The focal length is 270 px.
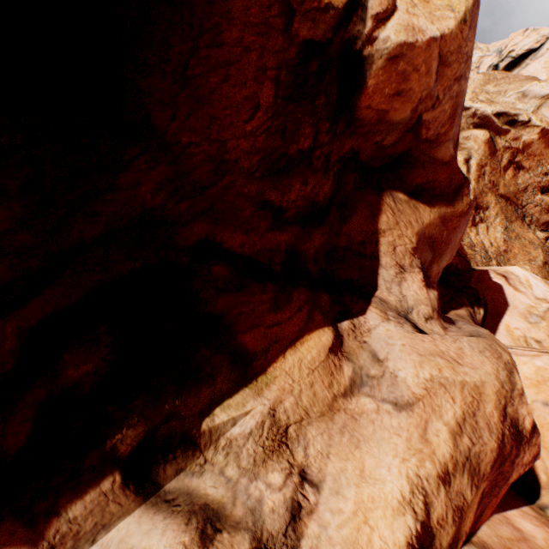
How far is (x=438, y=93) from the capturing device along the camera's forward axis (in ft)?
16.1

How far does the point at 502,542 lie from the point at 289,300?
12.6 feet

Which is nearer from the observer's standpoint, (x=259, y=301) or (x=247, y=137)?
(x=259, y=301)

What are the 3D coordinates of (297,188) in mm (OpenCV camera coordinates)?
(354, -1342, 4273)

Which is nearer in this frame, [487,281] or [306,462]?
[306,462]

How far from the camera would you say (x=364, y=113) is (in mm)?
4340

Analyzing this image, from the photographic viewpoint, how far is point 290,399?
3033mm

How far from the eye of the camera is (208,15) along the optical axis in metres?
3.17

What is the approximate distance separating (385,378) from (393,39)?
15.7ft

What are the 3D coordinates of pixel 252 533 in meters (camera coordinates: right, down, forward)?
(-0.19, 2.26, 2.39)

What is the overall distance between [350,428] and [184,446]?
1.81m

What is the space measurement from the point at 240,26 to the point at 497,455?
19.8ft

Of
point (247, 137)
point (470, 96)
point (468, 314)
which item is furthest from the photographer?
point (470, 96)

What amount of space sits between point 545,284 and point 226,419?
48.5 feet

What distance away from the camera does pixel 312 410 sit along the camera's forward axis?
3.09 metres

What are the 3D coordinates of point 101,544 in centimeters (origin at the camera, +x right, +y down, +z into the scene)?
(-151, 236, 240)

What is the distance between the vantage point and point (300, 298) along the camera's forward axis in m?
3.57

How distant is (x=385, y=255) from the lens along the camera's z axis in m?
4.68

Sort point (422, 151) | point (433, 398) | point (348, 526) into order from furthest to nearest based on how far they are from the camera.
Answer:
point (422, 151) > point (433, 398) > point (348, 526)

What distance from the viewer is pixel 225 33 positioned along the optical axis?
325cm

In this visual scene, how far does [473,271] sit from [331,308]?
11544 mm

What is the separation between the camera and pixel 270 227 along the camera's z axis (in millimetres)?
4055
